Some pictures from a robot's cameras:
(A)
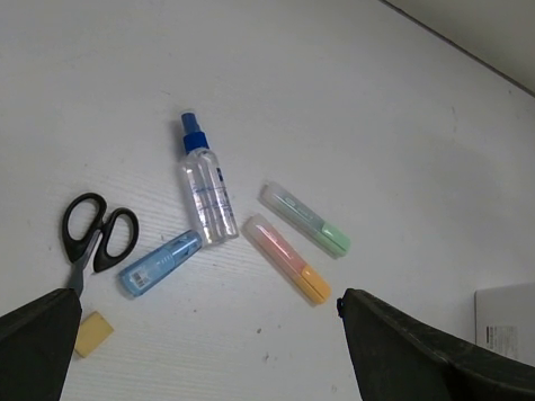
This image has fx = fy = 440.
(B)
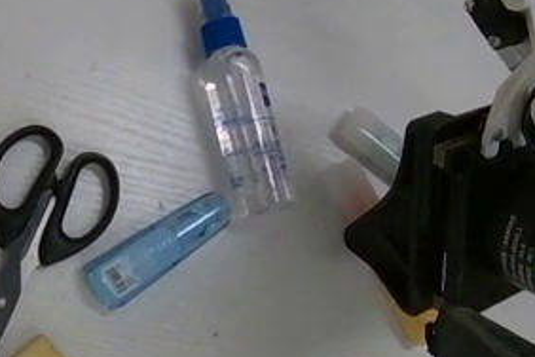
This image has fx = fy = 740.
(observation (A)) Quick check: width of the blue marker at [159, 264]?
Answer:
2.5 centimeters.
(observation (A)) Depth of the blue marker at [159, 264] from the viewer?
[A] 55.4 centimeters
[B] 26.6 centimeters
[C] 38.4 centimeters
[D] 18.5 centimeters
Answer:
C
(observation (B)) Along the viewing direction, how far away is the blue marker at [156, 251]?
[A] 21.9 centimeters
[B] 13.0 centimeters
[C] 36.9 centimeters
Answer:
C
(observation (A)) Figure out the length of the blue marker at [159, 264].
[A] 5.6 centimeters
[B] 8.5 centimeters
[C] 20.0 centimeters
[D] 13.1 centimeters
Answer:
B
